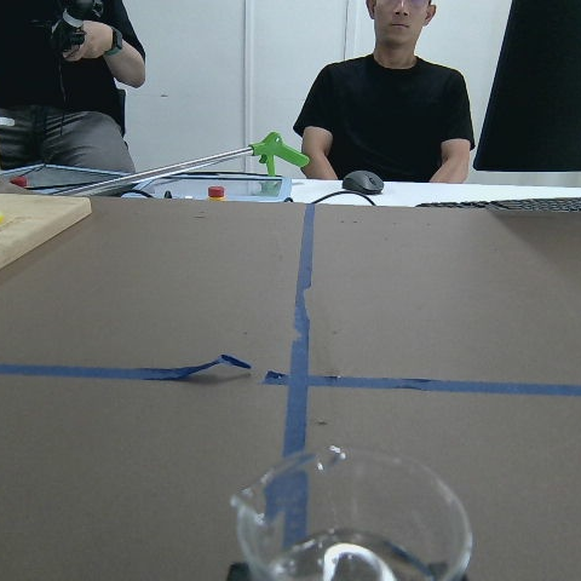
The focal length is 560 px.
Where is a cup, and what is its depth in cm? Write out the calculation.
Pixel: (337, 513)
Endpoints: (237, 513), (465, 513)
Size in pixels = 465 − 237 = 228 px
Actual size ≈ 8.6 cm
Depth = focal length × actual size / size in pixels = 560 × 8.6 / 228 = 21.1 cm
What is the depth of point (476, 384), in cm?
30.1
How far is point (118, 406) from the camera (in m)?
0.272
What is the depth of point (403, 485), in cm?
22.3
